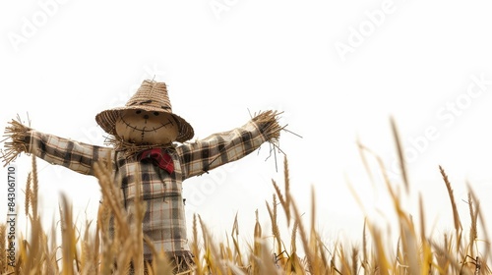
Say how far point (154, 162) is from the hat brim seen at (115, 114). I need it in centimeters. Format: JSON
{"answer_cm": 28}

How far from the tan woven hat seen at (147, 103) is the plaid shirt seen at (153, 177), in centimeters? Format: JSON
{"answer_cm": 29}

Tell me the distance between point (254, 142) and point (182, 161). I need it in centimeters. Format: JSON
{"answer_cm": 32}

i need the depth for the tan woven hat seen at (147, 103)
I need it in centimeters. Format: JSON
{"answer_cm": 296}

